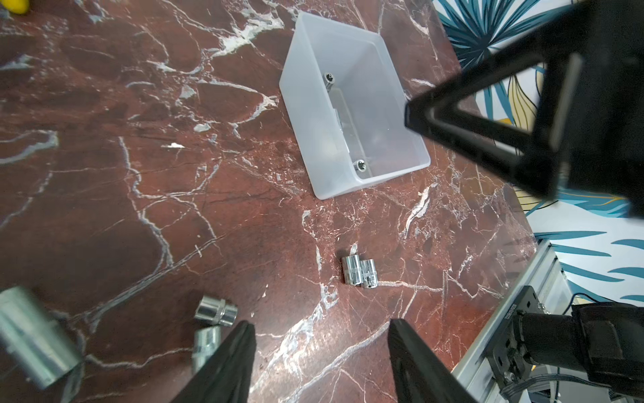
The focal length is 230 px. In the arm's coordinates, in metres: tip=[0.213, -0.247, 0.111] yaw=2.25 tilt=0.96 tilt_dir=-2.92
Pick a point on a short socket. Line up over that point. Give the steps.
Short socket: pixel (218, 312)
Spot straight below the gripper: (252, 311)
Gap right in the picture ≈ -0.027 m
Gap up in the picture ≈ 0.001 m
Picture right, in the arm's axes = (cos(yaw), sin(yaw)) = (cos(2.25), sin(2.25)) = (-0.628, 0.778)
Picture up, in the arm's axes = (-sin(yaw), cos(yaw)) = (-0.778, -0.628)
Move = gap right · picture right + gap up · picture up = -0.027 · (-0.628, 0.778) + 0.001 · (-0.778, -0.628) = (0.016, -0.022) m
Goal = tip + move = (0.213, -0.247) + (0.016, -0.022) = (0.229, -0.269) m
Distance to move = √(0.016² + (-0.022)²) = 0.027 m
Lined up before the move (within 0.02 m)? 0.027 ≥ 0.02, so no
